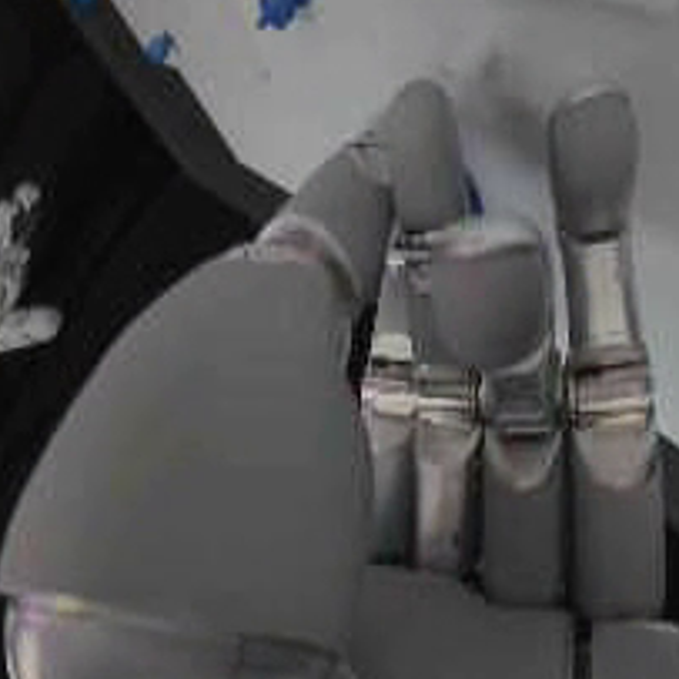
What distance separates point [543, 530] from the camera, in millimetres? Just the number. 80
is the camera less than 60 mm away from point [530, 543]
(Y/N) N
How do point [556, 543] and point [326, 28] compare, which is closer to the camera? point [556, 543]
Find the depth of point [553, 11]. I need it in millimetres. Just the number. 86
